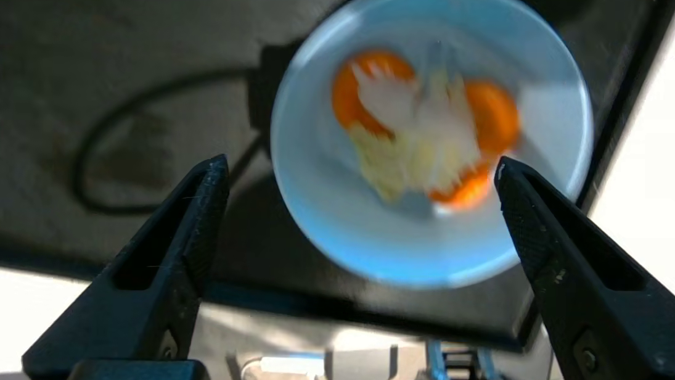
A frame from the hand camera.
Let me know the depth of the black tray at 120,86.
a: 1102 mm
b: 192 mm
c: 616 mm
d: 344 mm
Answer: b
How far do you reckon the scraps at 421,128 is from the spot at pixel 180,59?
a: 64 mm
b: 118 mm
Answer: b
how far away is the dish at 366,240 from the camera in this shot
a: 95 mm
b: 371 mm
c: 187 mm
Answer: c
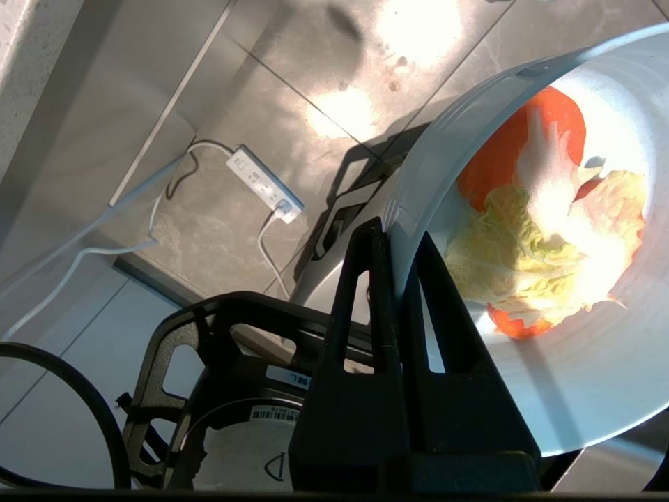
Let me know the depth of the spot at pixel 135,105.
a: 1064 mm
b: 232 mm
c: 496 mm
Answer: c
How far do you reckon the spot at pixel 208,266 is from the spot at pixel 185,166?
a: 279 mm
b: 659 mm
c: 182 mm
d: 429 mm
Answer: a
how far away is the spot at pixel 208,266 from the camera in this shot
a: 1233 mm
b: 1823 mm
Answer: a
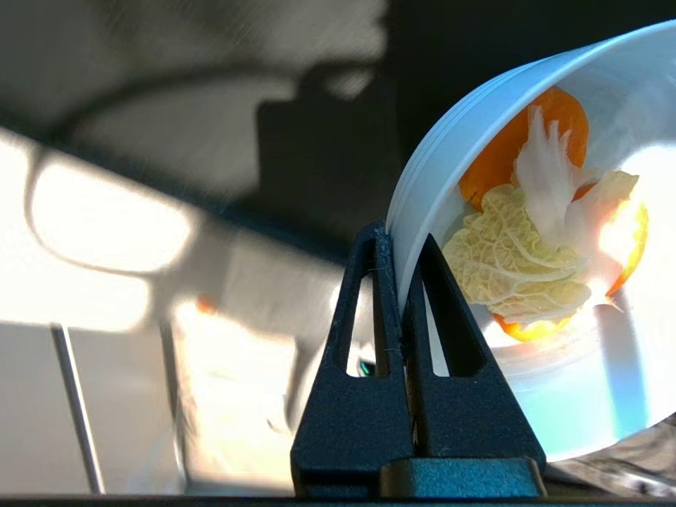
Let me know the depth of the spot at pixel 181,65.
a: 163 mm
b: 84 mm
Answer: a
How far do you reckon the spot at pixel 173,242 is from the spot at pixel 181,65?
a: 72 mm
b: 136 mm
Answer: a
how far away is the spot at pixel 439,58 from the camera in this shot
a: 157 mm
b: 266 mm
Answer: a
